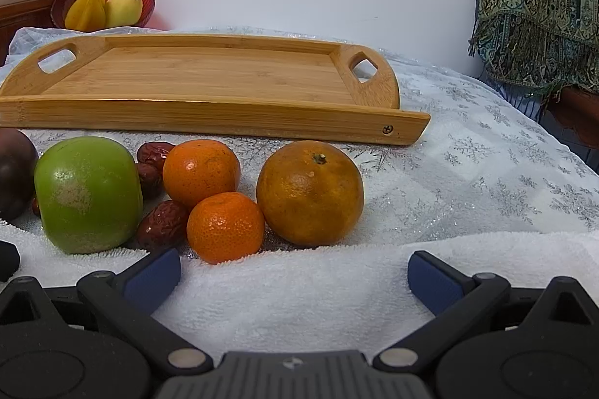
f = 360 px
To drag the bamboo tray seen at (167, 83) across to the green apple, does it go up or down in the image?
Options: up | down
down
Along the horizontal axis of the image, is the green apple left or right of the large orange seen at (310, 187)?
Options: left | right
left
The large orange seen at (310, 187) stays put; if you carried the bamboo tray seen at (167, 83) there, would you move it right or left across the image?
Options: right | left
right
Is the large orange seen at (310, 187) more than 3 cm in width?
Options: Yes | No
Yes
Compared with the bamboo tray seen at (167, 83), is the large orange seen at (310, 187) down or up in the picture?
Options: down | up
down
Relative to where the large orange seen at (310, 187) is, is the bamboo tray seen at (167, 83) farther from the lens or closer to it?
Options: closer | farther
farther
versus the green apple, is the bamboo tray seen at (167, 83) farther or closer in camera depth?
Options: closer | farther
farther
